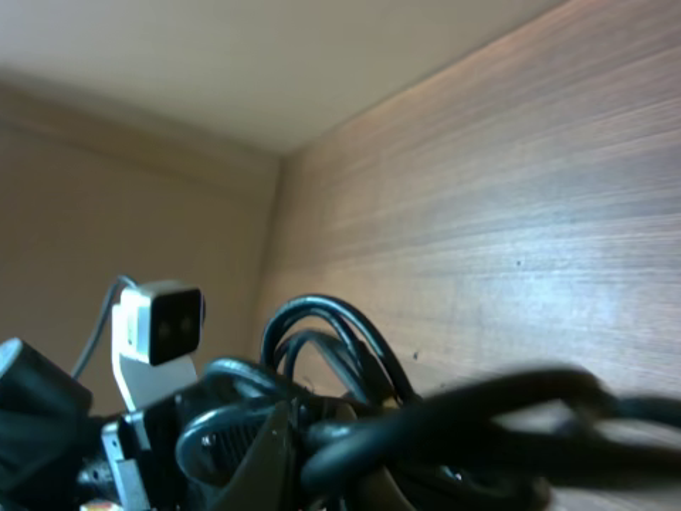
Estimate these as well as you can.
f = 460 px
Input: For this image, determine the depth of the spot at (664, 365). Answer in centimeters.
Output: 33 cm
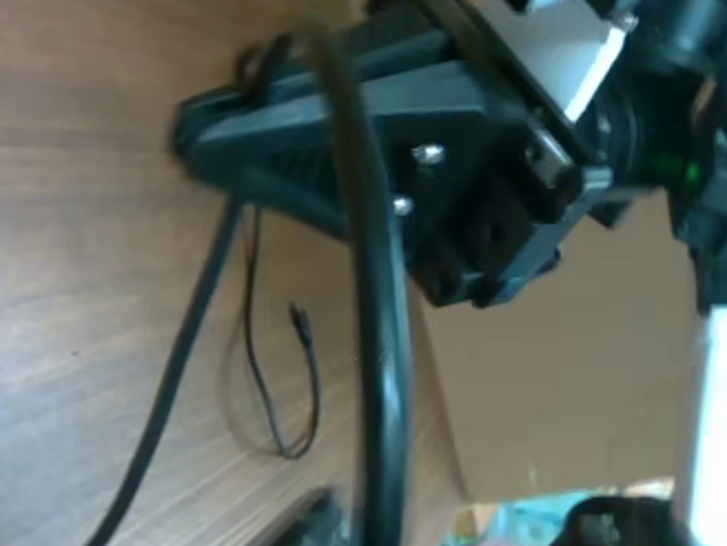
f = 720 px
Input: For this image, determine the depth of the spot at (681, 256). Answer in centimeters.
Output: 90 cm
